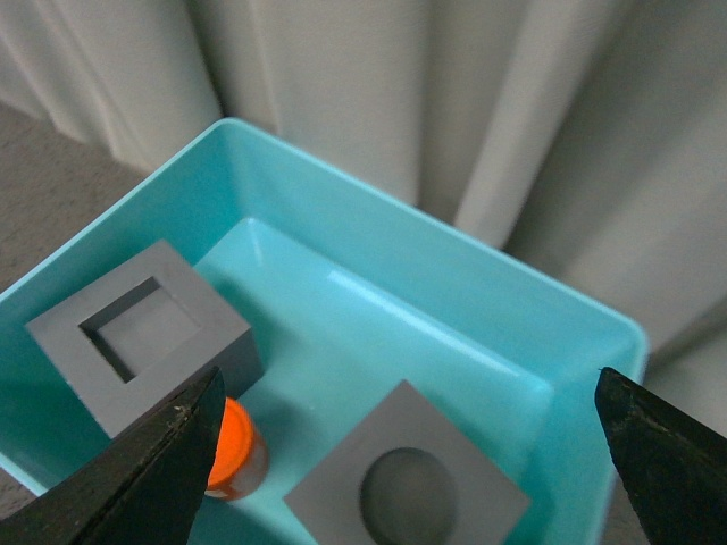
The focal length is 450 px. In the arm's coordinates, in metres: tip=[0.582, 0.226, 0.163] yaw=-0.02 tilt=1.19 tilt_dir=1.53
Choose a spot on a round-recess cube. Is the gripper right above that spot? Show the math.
Round-recess cube: pixel (408, 493)
Where the gripper would land: (357, 513)
Error right in the image ≈ 0.027 m
Error up in the image ≈ 0.012 m
Image right, in the arm's axes = (cos(yaw), sin(yaw)) = (cos(-0.02), sin(-0.02)) = (1.000, -0.020)
Image up, in the arm's axes = (-sin(yaw), cos(yaw)) = (0.020, 1.000)
Move = error right × image right + error up × image up = 0.027 × (1.000, -0.020) + 0.012 × (0.020, 1.000) = (0.027, 0.011) m
Target = tip + move = (0.582, 0.226) + (0.027, 0.011) = (0.609, 0.237) m
Length of the move = √(0.027² + 0.011²) = 0.029 m
Lined up (within 0.02 m)? 0.029 ≥ 0.02, so no
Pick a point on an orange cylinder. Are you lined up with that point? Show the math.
Orange cylinder: pixel (234, 443)
Where the gripper would land: (357, 513)
Error right in the image ≈ -0.063 m
Error up in the image ≈ 0.030 m
Image right, in the arm's axes = (cos(yaw), sin(yaw)) = (cos(-0.02), sin(-0.02)) = (1.000, -0.020)
Image up, in the arm's axes = (-sin(yaw), cos(yaw)) = (0.020, 1.000)
Move = error right × image right + error up × image up = -0.063 × (1.000, -0.020) + 0.030 × (0.020, 1.000) = (-0.062, 0.031) m
Target = tip + move = (0.582, 0.226) + (-0.062, 0.031) = (0.520, 0.257) m
Length of the move = √((-0.062)² + 0.031²) = 0.069 m
Lined up (within 0.02 m)? 0.069 ≥ 0.02, so no
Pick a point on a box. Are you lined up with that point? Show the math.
Box: pixel (342, 215)
Where the gripper would land: (357, 513)
Error right in the image ≈ -0.015 m
Error up in the image ≈ 0.197 m
Image right, in the arm's axes = (cos(yaw), sin(yaw)) = (cos(-0.02), sin(-0.02)) = (1.000, -0.020)
Image up, in the arm's axes = (-sin(yaw), cos(yaw)) = (0.020, 1.000)
Move = error right × image right + error up × image up = -0.015 × (1.000, -0.020) + 0.197 × (0.020, 1.000) = (-0.011, 0.197) m
Target = tip + move = (0.582, 0.226) + (-0.011, 0.197) = (0.571, 0.423) m
Length of the move = √((-0.011)² + 0.197²) = 0.197 m
Lined up (within 0.02 m)? 0.197 ≥ 0.02, so no
